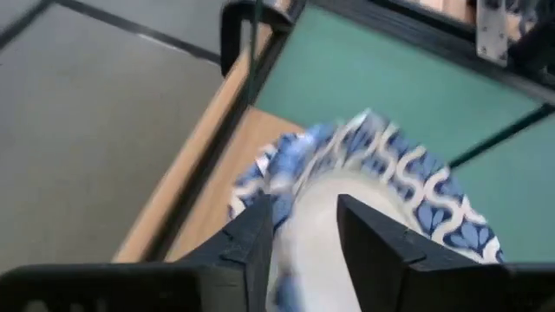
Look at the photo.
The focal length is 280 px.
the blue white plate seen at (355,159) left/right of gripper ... right
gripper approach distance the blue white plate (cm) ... 11
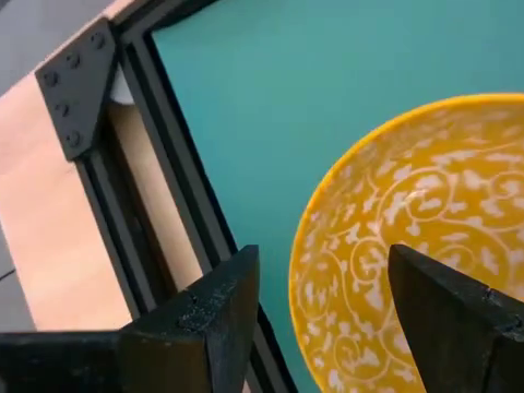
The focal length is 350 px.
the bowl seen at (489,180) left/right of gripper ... right
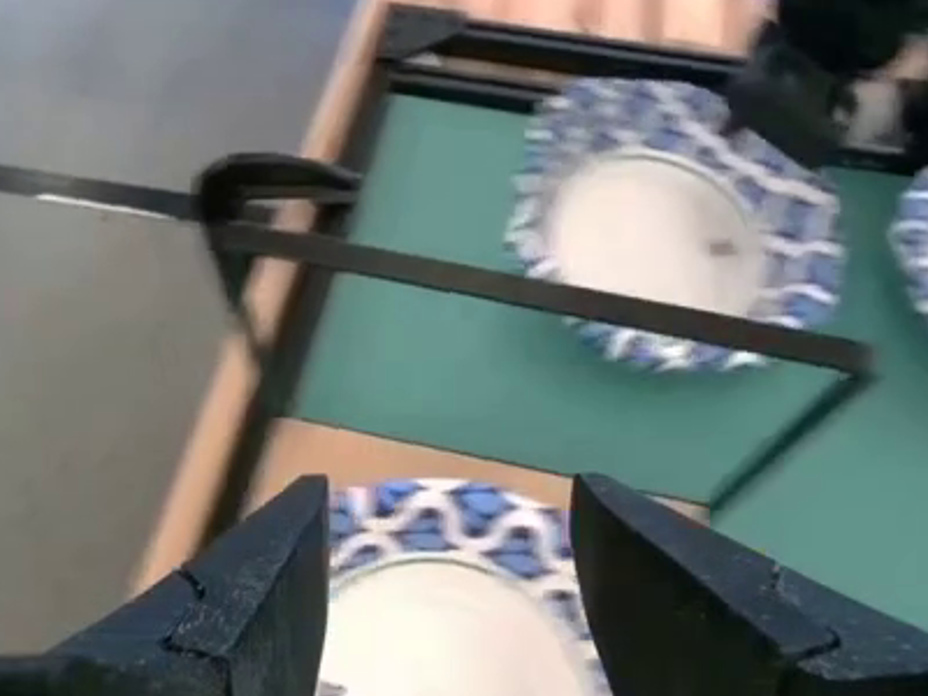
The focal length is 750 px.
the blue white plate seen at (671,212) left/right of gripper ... right
